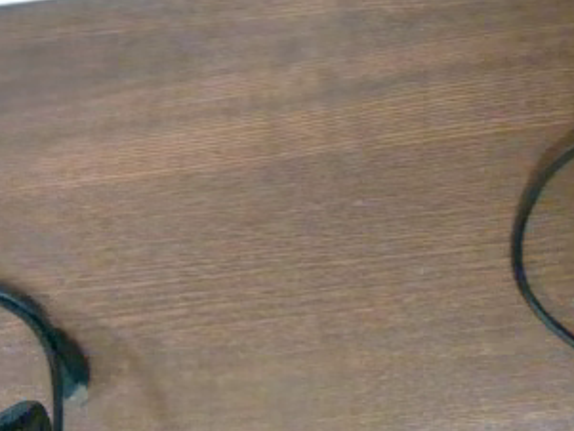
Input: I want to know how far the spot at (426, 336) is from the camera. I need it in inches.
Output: Around 14.7in
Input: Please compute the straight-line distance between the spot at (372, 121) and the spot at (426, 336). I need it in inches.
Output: Around 5.8in
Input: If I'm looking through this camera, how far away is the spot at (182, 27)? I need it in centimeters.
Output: Around 45.4cm
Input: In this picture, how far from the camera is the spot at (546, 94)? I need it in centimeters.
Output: Around 39.8cm
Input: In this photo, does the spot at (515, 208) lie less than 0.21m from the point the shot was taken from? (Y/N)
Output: N
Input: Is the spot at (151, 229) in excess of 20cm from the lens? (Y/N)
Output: Y
